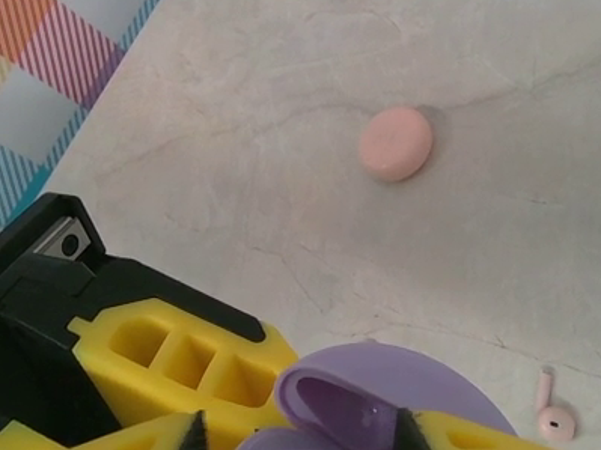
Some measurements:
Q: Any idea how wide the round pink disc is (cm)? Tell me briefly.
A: That'd be about 5.0 cm.
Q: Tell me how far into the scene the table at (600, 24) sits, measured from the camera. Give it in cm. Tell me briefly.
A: The table sits about 33.7 cm away.
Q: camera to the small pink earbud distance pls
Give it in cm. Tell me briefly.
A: The small pink earbud sits about 26.5 cm away.
